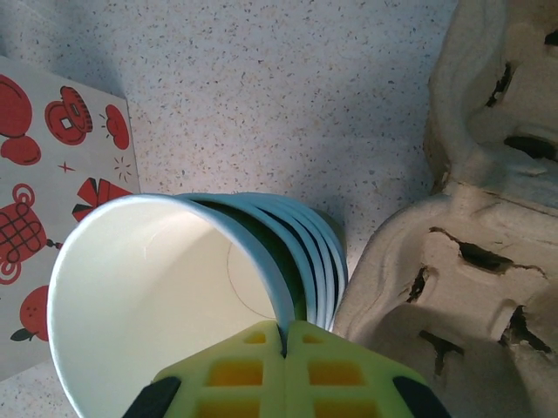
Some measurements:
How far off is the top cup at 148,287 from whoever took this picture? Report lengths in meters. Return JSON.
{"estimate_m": 0.148}
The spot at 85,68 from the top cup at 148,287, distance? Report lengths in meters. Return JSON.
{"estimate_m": 0.307}
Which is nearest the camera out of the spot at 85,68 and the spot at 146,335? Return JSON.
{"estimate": "spot at 146,335"}
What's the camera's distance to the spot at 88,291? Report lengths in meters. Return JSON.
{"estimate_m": 0.123}
